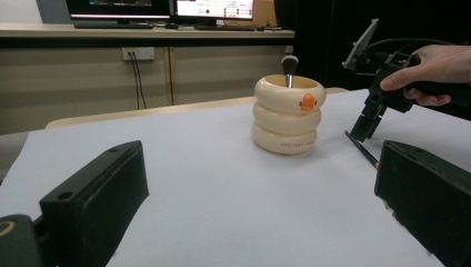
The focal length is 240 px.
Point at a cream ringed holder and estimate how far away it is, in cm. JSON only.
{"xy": [286, 114], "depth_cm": 32.1}
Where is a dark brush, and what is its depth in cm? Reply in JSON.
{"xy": [288, 63], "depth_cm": 36.8}
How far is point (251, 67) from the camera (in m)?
1.792
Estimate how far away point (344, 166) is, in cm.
33.1
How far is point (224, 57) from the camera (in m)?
1.656
